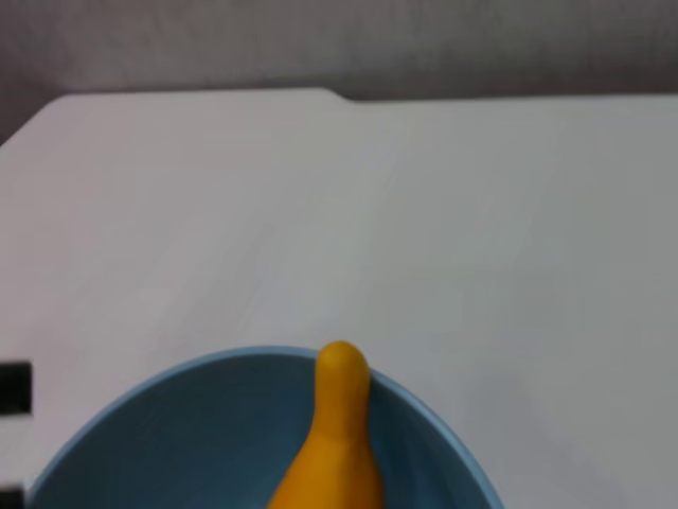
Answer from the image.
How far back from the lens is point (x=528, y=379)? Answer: The depth is 32.7 cm.
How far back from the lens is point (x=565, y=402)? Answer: The depth is 31.3 cm.
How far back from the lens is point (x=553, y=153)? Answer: The depth is 44.0 cm.
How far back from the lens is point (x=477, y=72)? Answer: The depth is 54.4 cm.
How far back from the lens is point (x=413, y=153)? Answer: The depth is 49.2 cm.
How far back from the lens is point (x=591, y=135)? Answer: The depth is 44.1 cm.
